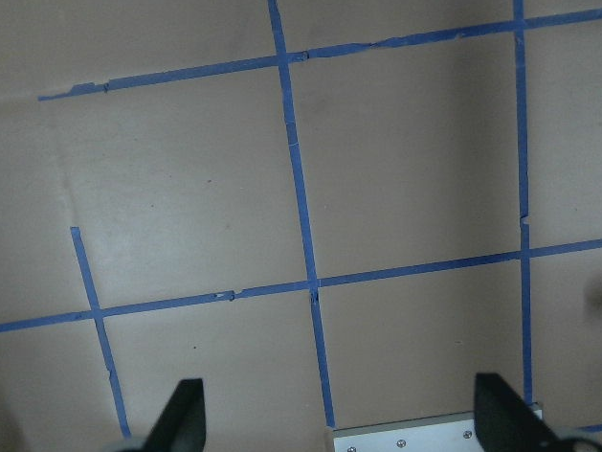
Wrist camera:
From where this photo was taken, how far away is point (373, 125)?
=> Approx. 18.1 in.
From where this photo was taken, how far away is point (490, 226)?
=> Approx. 19.1 in.
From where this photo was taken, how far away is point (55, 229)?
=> Approx. 18.9 in.
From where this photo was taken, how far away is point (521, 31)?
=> Approx. 17.3 in.
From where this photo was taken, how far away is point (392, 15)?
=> Approx. 17.1 in.
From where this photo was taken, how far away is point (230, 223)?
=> Approx. 18.9 in.
